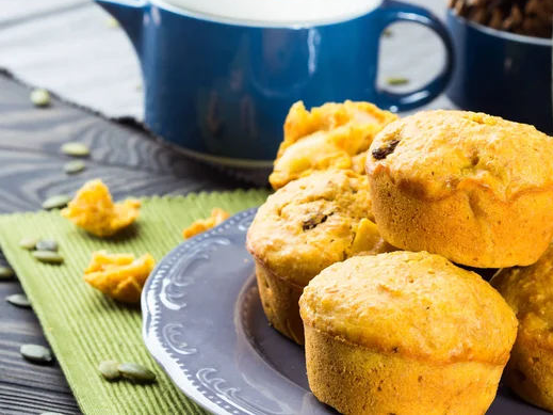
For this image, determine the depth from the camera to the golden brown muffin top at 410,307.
48.9 centimeters
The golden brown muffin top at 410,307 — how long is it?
6.8 centimeters
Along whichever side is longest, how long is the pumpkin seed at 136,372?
1.4 centimeters
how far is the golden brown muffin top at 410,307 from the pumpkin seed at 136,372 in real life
11.9 centimeters
